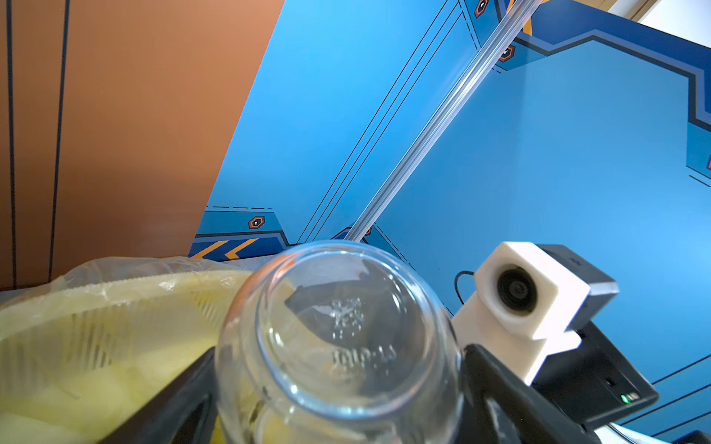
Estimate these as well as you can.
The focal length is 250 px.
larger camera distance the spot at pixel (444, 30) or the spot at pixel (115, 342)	The spot at pixel (444, 30)
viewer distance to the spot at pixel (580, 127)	604 millimetres
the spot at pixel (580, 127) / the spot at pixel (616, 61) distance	143 millimetres
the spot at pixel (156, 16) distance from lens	289 millimetres
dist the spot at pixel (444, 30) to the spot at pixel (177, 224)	706 millimetres
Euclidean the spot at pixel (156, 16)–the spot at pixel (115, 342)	328 millimetres
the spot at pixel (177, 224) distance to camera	492 millimetres
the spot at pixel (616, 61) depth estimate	569 millimetres
